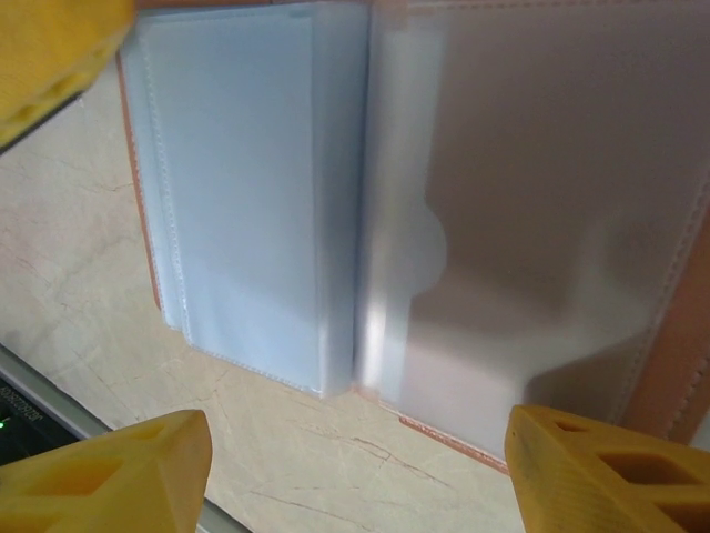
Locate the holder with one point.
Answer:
(533,222)

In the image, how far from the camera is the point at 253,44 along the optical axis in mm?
92

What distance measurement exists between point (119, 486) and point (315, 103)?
7.6 centimetres

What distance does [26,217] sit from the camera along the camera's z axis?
0.20 metres

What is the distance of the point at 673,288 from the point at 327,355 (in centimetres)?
7.6

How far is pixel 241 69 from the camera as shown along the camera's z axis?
0.10 metres

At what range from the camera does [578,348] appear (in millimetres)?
86

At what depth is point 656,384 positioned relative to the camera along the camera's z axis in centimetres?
8.2

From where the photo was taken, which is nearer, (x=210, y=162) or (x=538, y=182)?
(x=538, y=182)

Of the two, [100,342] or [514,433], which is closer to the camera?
[514,433]

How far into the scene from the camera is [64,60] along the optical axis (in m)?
0.10

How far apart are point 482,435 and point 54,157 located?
0.19 meters

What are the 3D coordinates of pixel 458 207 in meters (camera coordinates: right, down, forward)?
(0.022, -0.012, 0.088)

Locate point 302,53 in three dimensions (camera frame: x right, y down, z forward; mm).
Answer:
(-10, -43, 87)

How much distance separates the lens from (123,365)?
20.6 centimetres

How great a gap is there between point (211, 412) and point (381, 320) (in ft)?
0.35

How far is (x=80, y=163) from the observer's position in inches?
6.52

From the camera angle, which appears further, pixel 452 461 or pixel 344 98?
pixel 452 461
